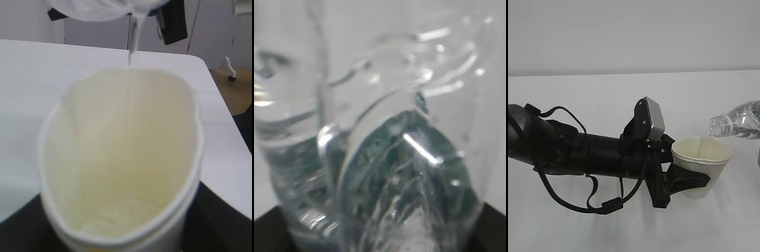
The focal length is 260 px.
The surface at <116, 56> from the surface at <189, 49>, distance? 4.0 feet
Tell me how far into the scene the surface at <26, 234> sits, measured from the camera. 0.2 feet
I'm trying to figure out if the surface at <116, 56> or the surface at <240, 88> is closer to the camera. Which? The surface at <116, 56>
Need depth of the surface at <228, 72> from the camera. 5.7 feet
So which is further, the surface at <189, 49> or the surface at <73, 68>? The surface at <189, 49>
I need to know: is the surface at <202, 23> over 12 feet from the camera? No
